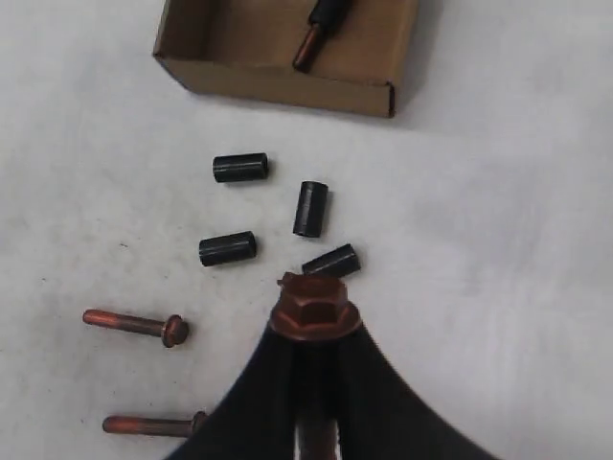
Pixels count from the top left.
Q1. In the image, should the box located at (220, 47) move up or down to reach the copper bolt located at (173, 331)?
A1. Down

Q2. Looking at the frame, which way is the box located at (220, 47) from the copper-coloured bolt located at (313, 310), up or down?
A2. Up

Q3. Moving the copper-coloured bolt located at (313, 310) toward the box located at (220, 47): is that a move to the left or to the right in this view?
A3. Left

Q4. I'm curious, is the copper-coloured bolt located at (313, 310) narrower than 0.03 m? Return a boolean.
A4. True

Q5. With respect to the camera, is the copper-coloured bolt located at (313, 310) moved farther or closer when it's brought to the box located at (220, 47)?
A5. Farther

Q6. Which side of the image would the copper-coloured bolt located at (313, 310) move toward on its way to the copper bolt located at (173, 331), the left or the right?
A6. Left

